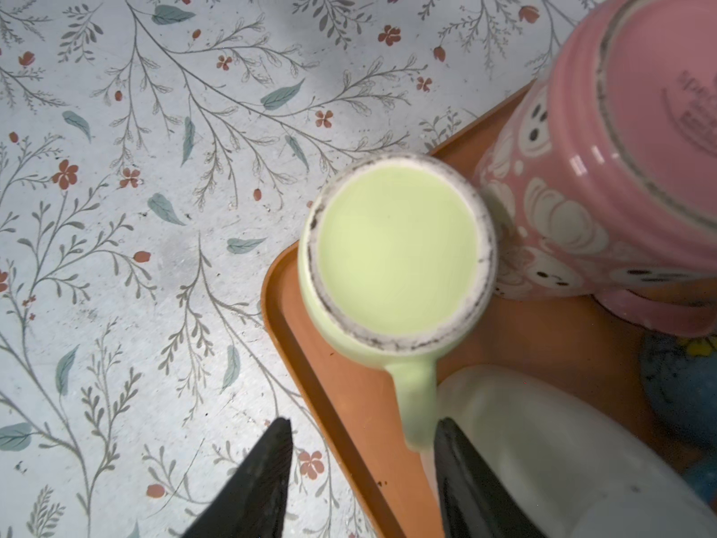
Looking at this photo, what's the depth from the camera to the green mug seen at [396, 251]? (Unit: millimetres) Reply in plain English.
About 91 millimetres from the camera.

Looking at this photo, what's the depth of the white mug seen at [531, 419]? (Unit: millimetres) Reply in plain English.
About 106 millimetres from the camera.

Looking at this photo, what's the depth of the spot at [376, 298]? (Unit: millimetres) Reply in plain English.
About 89 millimetres from the camera.

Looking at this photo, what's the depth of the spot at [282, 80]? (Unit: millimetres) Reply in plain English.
About 218 millimetres from the camera.

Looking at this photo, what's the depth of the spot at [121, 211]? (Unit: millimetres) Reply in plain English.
About 208 millimetres from the camera.

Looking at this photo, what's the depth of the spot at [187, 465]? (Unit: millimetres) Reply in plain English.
About 183 millimetres from the camera.

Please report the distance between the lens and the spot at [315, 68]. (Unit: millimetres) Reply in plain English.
Depth: 219 millimetres.

